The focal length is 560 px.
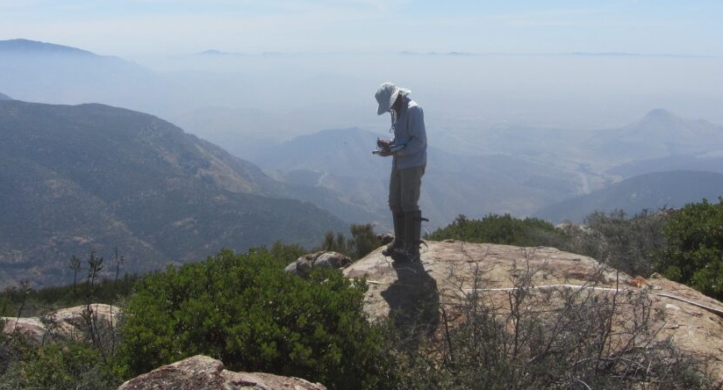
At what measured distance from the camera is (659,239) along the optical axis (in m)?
10.8

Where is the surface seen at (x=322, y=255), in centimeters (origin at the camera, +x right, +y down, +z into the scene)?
(-66, 102, 968)

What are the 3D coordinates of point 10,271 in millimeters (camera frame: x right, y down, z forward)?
(-40331, 8804, 67289)

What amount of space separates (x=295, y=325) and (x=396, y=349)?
95 centimetres

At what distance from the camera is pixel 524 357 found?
4326 mm

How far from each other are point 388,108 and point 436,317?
2.75 m

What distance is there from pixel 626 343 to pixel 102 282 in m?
7.69

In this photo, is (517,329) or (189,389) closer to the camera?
(189,389)

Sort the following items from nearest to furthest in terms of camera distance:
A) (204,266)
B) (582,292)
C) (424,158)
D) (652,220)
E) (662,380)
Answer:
(662,380) < (204,266) < (582,292) < (424,158) < (652,220)

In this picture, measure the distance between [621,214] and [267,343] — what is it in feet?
40.3

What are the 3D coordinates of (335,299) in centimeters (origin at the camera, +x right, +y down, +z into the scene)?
(-20, 80, 440)

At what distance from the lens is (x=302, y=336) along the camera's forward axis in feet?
13.6

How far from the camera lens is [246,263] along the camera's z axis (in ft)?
16.2

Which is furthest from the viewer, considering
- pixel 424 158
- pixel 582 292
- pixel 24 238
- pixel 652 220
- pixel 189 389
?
pixel 24 238

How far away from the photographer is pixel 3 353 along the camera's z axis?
5129 millimetres

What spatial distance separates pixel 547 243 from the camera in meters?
11.7

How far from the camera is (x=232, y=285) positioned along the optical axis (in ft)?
15.1

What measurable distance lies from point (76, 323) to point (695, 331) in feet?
21.2

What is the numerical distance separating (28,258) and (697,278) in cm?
7853

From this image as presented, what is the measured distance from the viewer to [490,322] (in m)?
4.55

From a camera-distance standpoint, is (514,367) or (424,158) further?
(424,158)

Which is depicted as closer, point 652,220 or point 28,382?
point 28,382

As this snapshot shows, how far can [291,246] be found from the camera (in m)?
12.4
